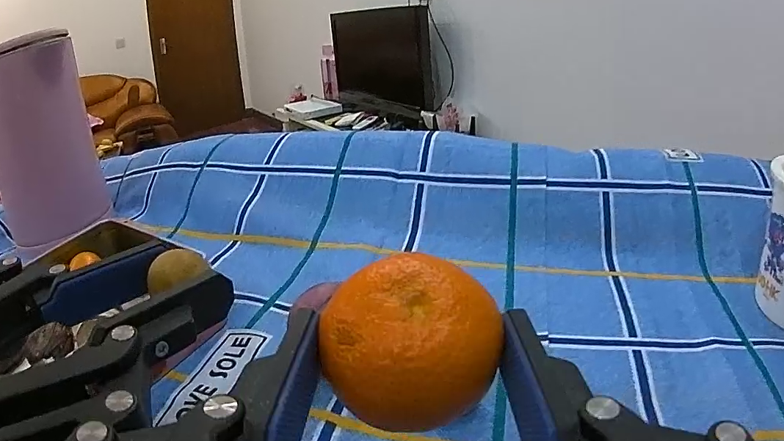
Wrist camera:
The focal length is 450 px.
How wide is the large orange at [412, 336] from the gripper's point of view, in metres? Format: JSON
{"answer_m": 0.044}
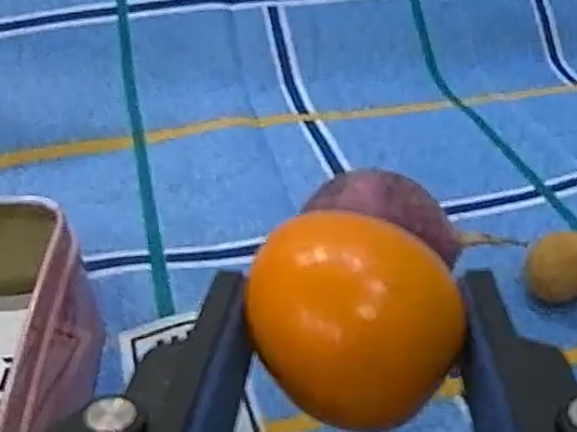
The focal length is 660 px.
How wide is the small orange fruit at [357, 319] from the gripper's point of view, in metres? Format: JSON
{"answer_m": 0.037}
